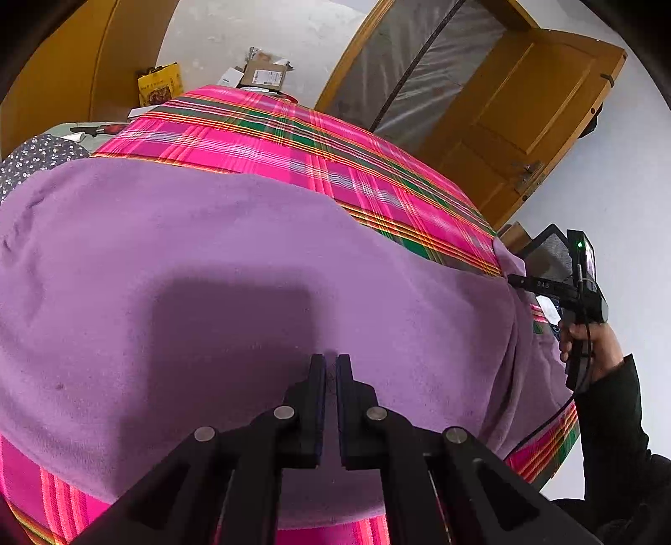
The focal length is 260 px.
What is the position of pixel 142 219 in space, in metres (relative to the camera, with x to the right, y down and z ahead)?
(-0.112, -0.044, 0.116)

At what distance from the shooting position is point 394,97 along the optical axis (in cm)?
128.3

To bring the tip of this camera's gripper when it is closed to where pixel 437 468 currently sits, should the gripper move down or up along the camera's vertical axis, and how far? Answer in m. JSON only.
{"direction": "down", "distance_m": 0.020}

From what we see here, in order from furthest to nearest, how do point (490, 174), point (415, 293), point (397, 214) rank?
point (490, 174)
point (397, 214)
point (415, 293)

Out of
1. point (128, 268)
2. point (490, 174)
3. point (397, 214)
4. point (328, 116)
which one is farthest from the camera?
point (490, 174)

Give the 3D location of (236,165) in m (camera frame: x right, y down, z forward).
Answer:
(-0.093, -0.123, 0.212)

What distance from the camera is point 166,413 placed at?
0.08 metres

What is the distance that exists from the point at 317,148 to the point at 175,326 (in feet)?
1.04

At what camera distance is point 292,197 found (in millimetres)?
171

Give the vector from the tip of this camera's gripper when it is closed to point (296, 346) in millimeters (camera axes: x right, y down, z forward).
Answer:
(-18, -8, -2)

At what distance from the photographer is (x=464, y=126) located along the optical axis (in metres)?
1.15

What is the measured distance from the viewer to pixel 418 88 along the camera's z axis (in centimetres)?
122.2

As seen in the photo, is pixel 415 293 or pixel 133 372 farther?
pixel 415 293

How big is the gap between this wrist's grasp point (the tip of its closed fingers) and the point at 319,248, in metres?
0.08

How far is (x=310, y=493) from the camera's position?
0.09 m

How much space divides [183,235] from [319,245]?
0.09m

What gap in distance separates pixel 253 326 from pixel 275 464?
7.5cm

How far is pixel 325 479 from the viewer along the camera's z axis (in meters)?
0.10

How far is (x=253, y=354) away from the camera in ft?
0.38

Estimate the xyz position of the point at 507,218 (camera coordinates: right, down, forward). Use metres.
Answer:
(0.722, -0.313, 0.857)

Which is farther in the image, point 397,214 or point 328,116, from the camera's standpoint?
point 328,116

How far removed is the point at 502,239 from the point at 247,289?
4.405 ft

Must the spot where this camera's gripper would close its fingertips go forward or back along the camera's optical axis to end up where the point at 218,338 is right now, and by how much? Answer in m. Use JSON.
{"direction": "back", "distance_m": 0.019}

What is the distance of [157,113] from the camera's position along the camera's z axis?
8.61 inches

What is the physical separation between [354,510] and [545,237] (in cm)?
114.5

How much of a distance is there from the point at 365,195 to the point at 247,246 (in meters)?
0.19

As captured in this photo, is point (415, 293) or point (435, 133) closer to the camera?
point (415, 293)
